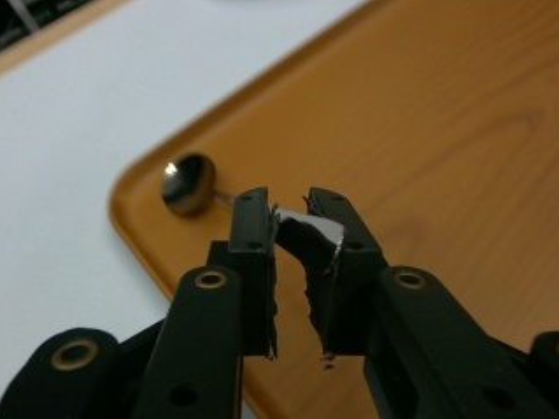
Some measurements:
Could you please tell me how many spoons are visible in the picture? One spoon
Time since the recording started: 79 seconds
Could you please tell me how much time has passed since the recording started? 79 seconds
How far away does the wooden tray at 496,130 sit from the point where this was shot in metres? Digits only. 0.216
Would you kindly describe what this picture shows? A black two-fingered gripper reaches over an orange-brown wooden tray on a white surface, with a metal spoon lying on the tray.
Calculate the distance from the small metal spoon at 191,184 to the wooden tray at 496,130. Report lengths in metres. Digits only. 0.169
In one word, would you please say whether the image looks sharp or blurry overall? Blurry
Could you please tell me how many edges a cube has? 12 edges
